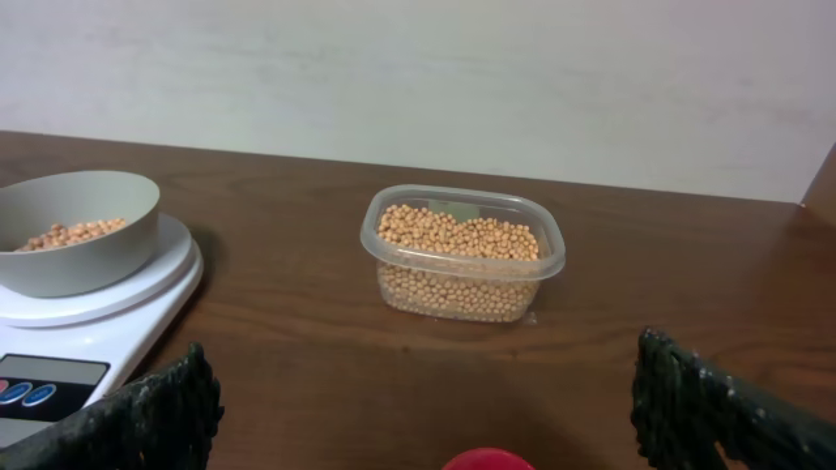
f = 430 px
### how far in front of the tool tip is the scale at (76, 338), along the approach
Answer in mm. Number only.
148

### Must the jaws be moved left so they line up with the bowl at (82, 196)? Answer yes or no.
yes

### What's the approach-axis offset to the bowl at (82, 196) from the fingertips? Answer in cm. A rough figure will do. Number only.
25

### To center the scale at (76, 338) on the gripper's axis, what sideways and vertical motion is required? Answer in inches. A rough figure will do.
left: 9; down: 4

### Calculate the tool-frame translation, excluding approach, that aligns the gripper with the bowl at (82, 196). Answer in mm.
left: 270; down: 43

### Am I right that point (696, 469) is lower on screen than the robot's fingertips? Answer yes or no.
yes

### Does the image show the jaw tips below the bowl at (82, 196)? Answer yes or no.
yes

